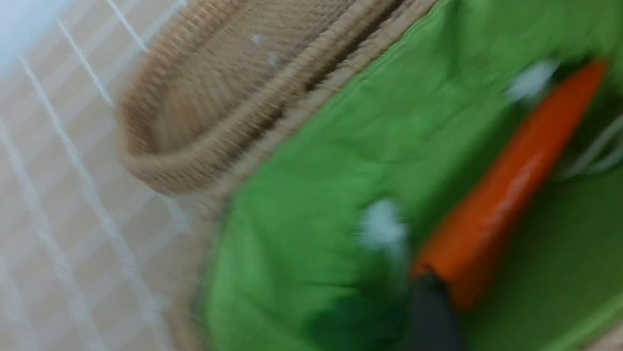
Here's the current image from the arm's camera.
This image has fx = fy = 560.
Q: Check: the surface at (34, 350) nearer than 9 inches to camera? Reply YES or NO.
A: NO
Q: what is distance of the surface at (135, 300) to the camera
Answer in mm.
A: 401 millimeters, roughly.
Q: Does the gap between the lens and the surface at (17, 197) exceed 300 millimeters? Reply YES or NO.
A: YES
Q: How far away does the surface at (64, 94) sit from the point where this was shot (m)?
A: Somewhere near 0.499 meters.
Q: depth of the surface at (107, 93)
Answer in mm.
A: It's 478 millimeters away.
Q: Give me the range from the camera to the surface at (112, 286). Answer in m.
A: The camera is 0.412 meters from the surface at (112, 286).
